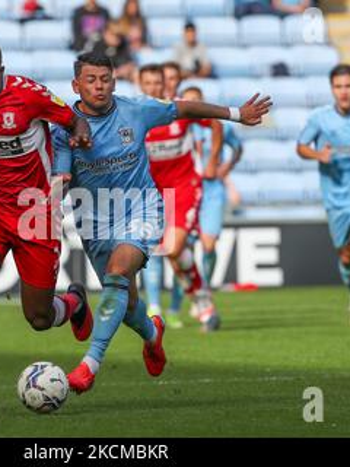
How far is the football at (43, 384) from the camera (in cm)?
946.9
